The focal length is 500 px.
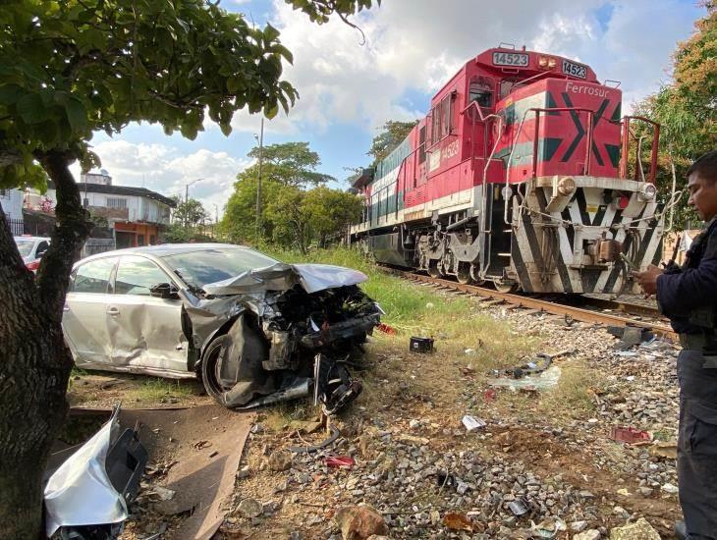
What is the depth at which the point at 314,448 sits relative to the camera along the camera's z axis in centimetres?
338

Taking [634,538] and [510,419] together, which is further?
[510,419]

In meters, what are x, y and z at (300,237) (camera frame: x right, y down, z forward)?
(-2.35, -1.32, 19.91)

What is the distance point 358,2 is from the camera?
2168 mm

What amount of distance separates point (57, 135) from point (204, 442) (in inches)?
116

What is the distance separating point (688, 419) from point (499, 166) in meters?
7.05

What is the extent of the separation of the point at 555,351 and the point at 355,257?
910 centimetres

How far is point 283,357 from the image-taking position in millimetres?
3828

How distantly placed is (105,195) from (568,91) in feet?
140

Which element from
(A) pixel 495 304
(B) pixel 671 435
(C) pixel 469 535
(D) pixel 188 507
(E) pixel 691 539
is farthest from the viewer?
(A) pixel 495 304

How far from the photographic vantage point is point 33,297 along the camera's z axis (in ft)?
6.47

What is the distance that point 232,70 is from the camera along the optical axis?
2062 mm

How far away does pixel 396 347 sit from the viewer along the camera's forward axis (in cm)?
597

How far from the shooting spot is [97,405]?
14.5ft

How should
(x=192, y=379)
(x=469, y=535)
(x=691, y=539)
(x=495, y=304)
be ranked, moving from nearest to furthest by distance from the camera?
(x=691, y=539) < (x=469, y=535) < (x=192, y=379) < (x=495, y=304)

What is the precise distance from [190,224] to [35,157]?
46556 millimetres

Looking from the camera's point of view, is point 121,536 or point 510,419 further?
point 510,419

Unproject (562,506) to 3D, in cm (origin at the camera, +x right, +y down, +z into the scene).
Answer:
(110, 128, 267)

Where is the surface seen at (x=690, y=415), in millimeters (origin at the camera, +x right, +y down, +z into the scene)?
(1377, 604, 2051)

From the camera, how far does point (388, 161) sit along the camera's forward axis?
55.2ft

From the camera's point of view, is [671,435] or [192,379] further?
[192,379]

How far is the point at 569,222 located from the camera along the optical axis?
7438 mm

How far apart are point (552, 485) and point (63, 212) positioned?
296cm
